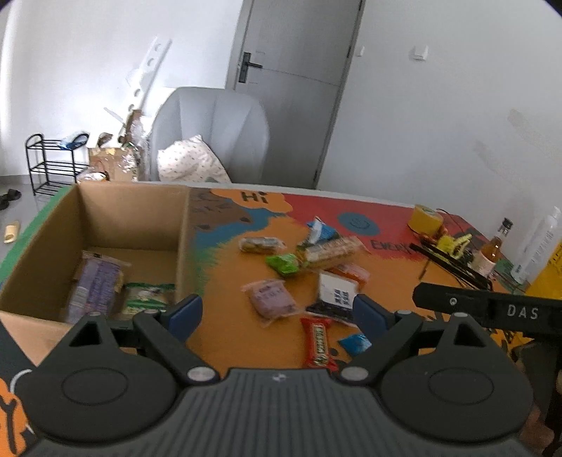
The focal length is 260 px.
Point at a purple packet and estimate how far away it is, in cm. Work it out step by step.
Position in the image: (272, 299)
Edge pixels: (254, 308), (287, 290)
Apparent span = sqrt((287 - 254)**2 + (308 - 290)**2) = 38 px
Real span ~ 4.2 cm
Depth = focal length * real span / apparent span = 260 * 4.2 / 38 = 28.7 cm
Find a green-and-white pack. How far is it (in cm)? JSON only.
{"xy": [145, 297], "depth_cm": 22.8}
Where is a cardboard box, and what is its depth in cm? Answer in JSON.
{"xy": [133, 210], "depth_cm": 28.8}
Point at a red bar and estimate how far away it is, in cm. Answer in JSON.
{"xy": [318, 343], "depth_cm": 24.9}
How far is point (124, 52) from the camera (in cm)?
126.5
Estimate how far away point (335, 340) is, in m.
0.28
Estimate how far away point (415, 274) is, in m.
0.42
